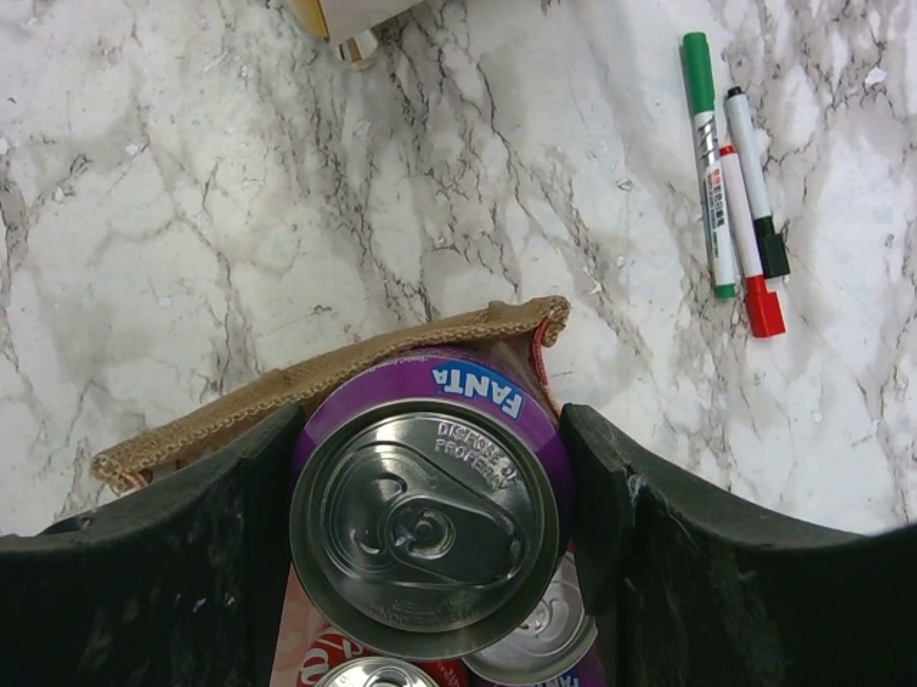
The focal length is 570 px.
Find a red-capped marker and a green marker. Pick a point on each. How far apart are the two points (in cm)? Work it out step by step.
Red-capped marker: pixel (765, 318), depth ≈ 29.9 cm
Green marker: pixel (695, 50), depth ≈ 29.4 cm
Difference in the image plane ≈ 14.6 cm
Depth difference = 29.9 - 29.4 = 0.5 cm
Distance = √(difference in the image plane² + depth difference²) = √(14.6² + 0.5²) = 14.6 cm
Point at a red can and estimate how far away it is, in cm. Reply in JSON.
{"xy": [333, 650], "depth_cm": 20.0}
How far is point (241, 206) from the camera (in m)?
0.300
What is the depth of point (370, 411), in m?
0.111
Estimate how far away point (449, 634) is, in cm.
11.3
